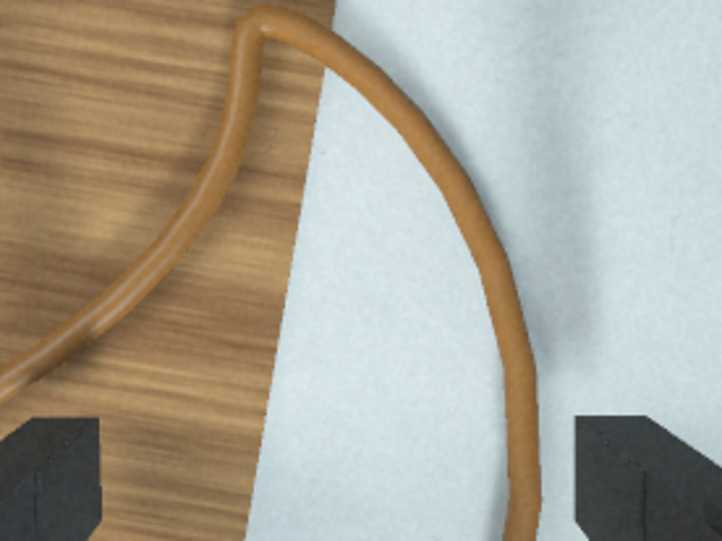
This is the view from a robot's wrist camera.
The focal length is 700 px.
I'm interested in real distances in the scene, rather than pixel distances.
A straight line from point [265, 322] to point [79, 71] would be 66 mm long.
A straight line from point [398, 11] to point [720, 176] would be 76 mm long.
A straight line from point [589, 90] to point [553, 364] would be 59 mm long.
Judging by eye, point [398, 11] is 147 mm from the camera.
The camera sees point [553, 364] at a depth of 154 mm.
Judging by eye, point [589, 90] is 150 mm from the camera.
